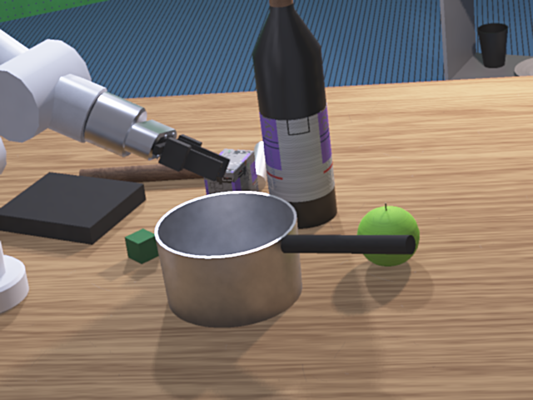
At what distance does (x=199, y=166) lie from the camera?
149.5 cm

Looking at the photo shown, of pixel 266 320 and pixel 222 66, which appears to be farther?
pixel 222 66

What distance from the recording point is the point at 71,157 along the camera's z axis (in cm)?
218.5

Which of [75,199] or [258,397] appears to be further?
[75,199]

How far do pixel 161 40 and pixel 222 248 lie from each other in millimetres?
3167

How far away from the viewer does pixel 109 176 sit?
206.2cm

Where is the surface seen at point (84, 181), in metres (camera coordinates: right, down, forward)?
(-0.257, -0.026, 2.036)

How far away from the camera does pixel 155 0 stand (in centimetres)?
532.1

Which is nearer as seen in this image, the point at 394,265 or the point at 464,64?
the point at 394,265

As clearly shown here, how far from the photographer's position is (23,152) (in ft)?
7.284

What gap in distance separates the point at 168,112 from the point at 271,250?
697 millimetres

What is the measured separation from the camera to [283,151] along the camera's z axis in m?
1.841

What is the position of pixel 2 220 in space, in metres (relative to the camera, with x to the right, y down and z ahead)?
(-0.360, 0.028, 1.969)

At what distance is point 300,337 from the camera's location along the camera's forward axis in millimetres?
1644

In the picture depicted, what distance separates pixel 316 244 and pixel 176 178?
0.467 m

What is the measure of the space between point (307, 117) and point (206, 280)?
0.284m

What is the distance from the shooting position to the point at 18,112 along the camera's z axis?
150.2 cm
